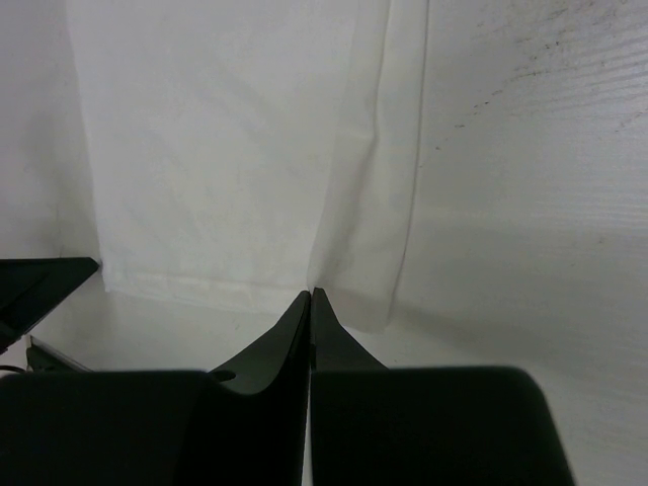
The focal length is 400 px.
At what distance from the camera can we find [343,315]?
0.20 meters

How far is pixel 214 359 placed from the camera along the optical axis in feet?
0.91

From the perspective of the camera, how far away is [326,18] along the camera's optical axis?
0.18 metres

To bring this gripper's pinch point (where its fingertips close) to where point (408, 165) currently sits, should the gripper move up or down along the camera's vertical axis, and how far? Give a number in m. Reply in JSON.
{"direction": "up", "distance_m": 0.054}

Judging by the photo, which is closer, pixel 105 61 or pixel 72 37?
pixel 105 61

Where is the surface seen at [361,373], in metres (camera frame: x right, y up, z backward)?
(0.003, -0.011, -0.034)

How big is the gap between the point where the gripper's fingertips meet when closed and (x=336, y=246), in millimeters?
54

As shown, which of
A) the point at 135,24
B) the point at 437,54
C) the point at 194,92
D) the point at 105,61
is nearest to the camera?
the point at 437,54

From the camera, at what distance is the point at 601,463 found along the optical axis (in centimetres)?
14.2

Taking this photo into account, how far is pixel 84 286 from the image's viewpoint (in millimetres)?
394

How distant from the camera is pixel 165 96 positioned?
269 millimetres

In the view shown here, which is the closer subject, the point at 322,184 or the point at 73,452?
the point at 73,452

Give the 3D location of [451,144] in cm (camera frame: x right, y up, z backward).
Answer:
(5.0, 4.1, -15.9)

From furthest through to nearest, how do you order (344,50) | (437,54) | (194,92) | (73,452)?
1. (194,92)
2. (344,50)
3. (437,54)
4. (73,452)

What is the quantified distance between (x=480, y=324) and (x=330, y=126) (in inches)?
4.43

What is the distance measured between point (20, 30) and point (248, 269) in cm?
39.3

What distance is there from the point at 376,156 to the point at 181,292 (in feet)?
0.60

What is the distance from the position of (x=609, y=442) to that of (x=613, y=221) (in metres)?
0.08

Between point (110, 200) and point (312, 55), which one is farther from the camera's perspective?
point (110, 200)

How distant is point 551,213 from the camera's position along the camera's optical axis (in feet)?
0.46

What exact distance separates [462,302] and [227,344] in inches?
6.40

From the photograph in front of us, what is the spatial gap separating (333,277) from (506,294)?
0.269 ft

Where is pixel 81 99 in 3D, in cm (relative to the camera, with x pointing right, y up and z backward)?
(-21.4, 12.9, -34.5)

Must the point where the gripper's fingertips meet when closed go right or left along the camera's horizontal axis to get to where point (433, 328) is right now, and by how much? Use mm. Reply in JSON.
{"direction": "right", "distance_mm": 52}

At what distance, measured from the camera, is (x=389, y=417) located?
1.23 inches

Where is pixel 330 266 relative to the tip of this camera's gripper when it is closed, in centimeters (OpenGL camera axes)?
(0.7, 0.9, -5.3)

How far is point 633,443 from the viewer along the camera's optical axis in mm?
135
